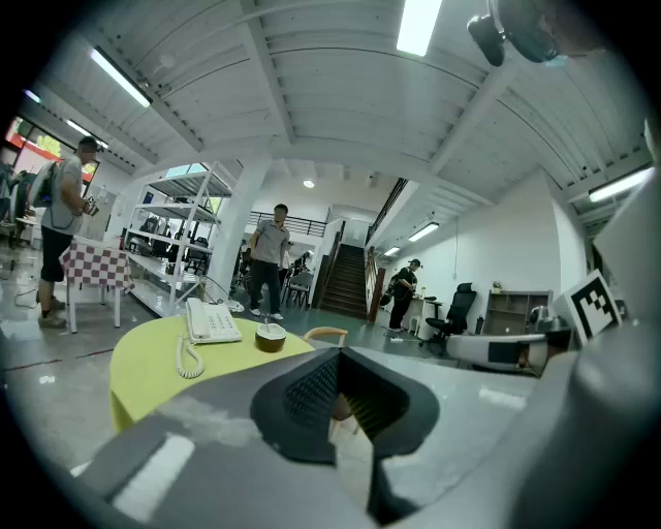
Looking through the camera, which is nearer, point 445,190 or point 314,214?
point 445,190

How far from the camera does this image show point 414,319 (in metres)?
2.855

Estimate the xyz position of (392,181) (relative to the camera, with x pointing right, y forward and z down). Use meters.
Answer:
(2.378, 5.552, -3.429)

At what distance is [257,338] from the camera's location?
1.401 ft

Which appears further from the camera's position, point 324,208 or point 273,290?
point 324,208

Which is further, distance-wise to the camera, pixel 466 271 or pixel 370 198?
pixel 370 198

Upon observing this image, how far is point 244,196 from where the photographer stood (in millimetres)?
1734

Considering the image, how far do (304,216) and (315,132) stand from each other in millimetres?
5369

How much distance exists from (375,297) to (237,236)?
280.0 cm

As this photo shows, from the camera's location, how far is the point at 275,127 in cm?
163.2

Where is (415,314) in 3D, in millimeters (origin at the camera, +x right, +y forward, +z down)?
(1716, 2964, 992)

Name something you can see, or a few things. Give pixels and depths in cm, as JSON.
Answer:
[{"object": "cup", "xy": [272, 338], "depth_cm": 43.3}]

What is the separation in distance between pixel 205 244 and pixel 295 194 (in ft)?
14.776

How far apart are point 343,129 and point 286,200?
602.7 cm

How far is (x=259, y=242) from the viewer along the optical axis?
1.871m

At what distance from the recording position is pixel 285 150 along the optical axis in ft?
5.911

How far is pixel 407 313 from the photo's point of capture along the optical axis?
316.0 centimetres

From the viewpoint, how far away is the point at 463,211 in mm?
2341
